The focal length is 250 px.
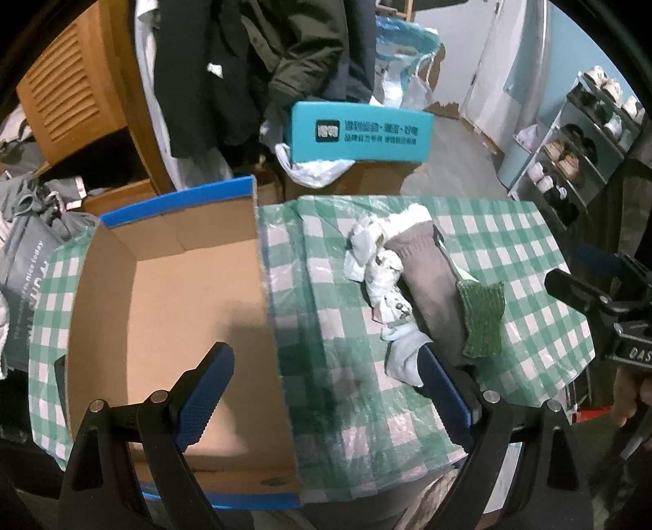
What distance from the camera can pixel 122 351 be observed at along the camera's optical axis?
240 millimetres

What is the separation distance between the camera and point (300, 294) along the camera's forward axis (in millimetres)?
300

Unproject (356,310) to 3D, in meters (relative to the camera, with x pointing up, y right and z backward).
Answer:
(-0.044, 0.039, -0.302)

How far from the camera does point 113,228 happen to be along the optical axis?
0.24 metres

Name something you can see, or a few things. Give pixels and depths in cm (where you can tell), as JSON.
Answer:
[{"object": "teal box", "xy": [359, 133], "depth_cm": 48.0}, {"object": "shoe rack", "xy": [579, 139]}, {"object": "green checked tablecloth", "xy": [526, 249], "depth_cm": 39.2}, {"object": "long grey-brown sock", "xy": [432, 281], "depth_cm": 28.7}, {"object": "open cardboard box", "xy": [171, 302], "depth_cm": 29.1}]

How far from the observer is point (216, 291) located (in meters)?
0.30

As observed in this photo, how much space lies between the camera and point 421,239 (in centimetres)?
30.5

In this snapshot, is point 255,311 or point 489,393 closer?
point 489,393

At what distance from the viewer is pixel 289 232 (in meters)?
0.34

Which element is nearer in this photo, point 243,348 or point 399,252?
point 243,348

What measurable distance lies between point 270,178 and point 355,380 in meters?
0.64

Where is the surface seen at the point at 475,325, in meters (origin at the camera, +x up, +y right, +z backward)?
(-0.065, 0.191, -0.270)

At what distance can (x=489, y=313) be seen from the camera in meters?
0.28

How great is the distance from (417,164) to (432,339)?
0.50 metres

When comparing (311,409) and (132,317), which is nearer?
(311,409)

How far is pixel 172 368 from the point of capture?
250 mm

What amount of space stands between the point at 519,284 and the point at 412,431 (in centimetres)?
32.9

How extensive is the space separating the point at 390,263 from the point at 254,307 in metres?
0.17
